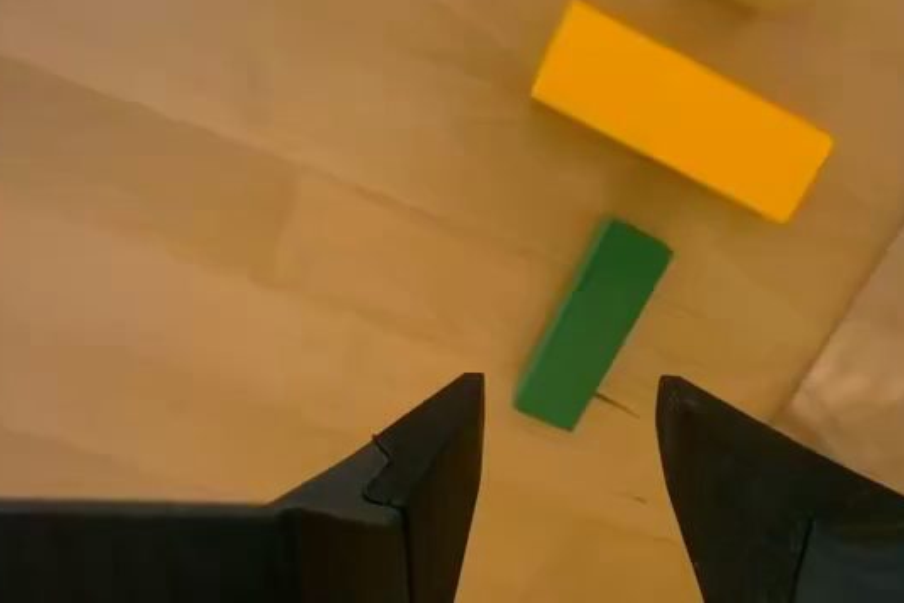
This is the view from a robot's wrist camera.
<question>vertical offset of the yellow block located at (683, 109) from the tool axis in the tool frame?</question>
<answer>You'd move 5.4 centimeters up.</answer>
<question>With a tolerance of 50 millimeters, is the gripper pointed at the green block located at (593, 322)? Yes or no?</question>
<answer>yes</answer>
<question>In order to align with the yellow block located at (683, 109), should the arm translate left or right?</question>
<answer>Right for the yellow block located at (683, 109).</answer>
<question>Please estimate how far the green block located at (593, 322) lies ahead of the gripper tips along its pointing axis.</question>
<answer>Around 9.2 centimeters to go.</answer>
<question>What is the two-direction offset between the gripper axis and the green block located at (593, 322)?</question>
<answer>Move 1.5 centimeters right and 2.1 centimeters down.</answer>
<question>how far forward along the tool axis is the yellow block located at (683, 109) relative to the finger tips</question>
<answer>Roughly 9.5 centimeters.</answer>
